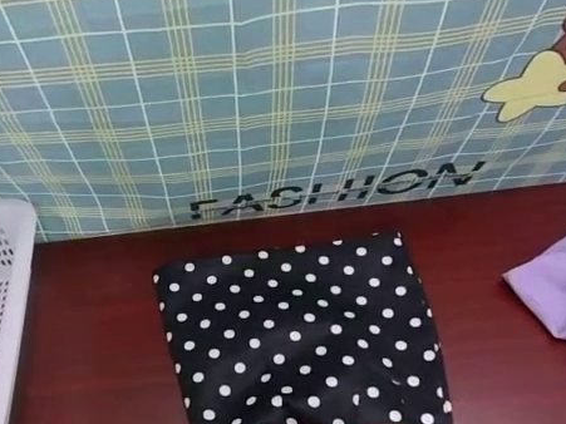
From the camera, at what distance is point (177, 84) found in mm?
477

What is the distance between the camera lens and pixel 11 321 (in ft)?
1.683

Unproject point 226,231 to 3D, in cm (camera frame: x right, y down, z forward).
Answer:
(-7.1, 2.8, 72.5)

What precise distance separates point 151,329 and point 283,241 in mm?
196

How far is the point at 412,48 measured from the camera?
49.0 cm

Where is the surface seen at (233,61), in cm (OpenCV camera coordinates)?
(-4.0, -12.9, 46.4)

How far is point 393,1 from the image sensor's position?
1.476 ft

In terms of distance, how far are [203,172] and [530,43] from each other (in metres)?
0.309

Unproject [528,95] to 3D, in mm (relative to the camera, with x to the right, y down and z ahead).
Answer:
(226, -118, 591)

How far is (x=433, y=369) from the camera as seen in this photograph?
1.893ft

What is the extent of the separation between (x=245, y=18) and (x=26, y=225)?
1.142 ft

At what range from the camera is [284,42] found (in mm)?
462

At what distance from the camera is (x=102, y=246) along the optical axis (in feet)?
2.331

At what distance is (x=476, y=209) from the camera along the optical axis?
0.753 meters

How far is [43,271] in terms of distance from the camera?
26.74 inches
